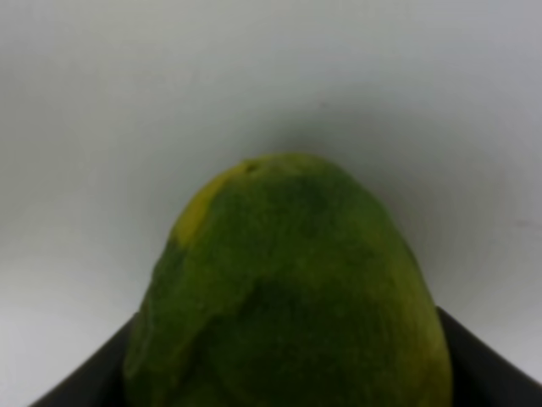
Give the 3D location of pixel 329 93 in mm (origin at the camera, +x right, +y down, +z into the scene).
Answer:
(14, -27, 120)

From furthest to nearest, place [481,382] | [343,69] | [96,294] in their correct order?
[96,294] > [343,69] > [481,382]

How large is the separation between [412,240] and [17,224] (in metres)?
0.105

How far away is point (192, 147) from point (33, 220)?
1.92 inches

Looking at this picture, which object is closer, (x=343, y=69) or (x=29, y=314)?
(x=343, y=69)

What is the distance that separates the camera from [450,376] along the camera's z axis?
3.50 inches

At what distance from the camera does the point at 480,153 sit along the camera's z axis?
0.402 feet

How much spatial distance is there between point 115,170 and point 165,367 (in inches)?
2.68

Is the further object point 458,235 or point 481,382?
point 458,235

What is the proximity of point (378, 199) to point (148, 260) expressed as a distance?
0.063 metres

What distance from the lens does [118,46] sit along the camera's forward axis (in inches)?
4.71

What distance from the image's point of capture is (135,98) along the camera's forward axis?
124 mm

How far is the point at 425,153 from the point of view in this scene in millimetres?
123

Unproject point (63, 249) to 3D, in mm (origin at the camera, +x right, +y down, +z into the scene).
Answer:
(-56, 11, 140)

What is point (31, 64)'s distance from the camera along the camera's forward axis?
123 mm

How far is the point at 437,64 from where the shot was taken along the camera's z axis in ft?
0.380

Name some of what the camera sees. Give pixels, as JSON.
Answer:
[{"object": "lime", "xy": [289, 289]}]

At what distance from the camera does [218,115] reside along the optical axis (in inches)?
4.87
